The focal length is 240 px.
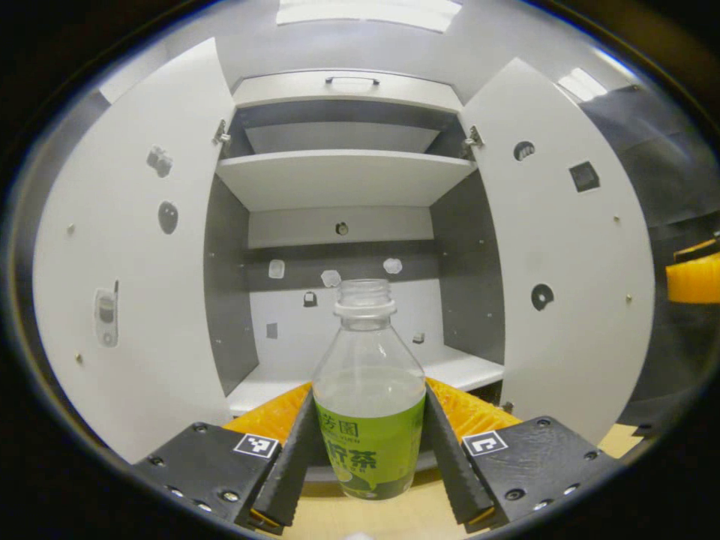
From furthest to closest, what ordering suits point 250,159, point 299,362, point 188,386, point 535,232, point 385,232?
point 385,232
point 299,362
point 250,159
point 535,232
point 188,386

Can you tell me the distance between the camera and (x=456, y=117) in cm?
38.9

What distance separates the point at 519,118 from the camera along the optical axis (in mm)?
230

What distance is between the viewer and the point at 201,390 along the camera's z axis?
0.673 feet

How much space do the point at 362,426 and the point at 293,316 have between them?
472mm

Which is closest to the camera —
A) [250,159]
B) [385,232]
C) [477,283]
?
[250,159]

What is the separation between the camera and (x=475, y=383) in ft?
1.04

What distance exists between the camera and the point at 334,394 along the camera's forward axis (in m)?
0.10

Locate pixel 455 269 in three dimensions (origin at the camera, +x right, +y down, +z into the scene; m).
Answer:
(0.217, -0.001, 0.515)

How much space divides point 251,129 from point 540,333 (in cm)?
68.6

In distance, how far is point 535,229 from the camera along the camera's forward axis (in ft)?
0.86

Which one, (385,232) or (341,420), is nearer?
(341,420)

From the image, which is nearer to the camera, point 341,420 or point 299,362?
point 341,420

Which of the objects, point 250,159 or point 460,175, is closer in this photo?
point 250,159

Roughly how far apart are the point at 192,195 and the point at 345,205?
0.40m

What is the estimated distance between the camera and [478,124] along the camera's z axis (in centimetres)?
33.1

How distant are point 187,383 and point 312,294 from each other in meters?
0.38

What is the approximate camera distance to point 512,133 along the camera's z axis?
0.846ft

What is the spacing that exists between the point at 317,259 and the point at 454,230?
325 millimetres

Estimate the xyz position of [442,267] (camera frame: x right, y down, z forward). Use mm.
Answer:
(206, -8, 578)

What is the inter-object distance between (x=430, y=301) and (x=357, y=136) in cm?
50.5

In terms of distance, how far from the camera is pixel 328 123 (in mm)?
426

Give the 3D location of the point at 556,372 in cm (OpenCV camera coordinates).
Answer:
(26.5, 15.8, 21.3)
